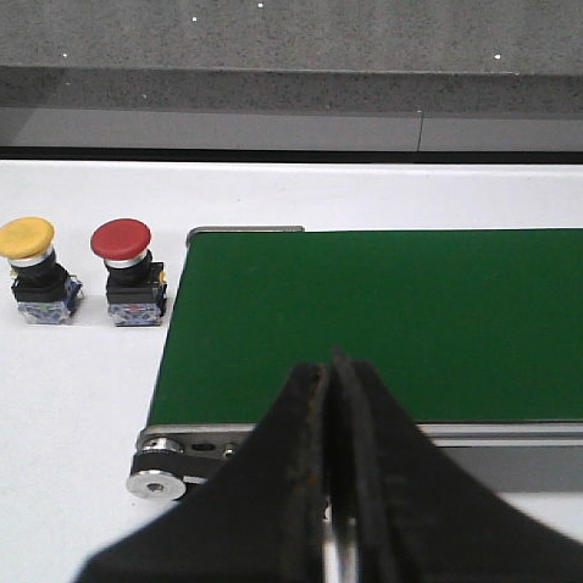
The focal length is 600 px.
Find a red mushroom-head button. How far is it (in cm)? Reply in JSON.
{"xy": [121, 238], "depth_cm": 39.4}
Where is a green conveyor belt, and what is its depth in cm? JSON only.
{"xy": [529, 323], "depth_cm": 34.7}
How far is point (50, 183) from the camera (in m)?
0.565
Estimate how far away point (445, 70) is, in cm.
52.8
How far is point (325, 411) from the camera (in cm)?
10.3
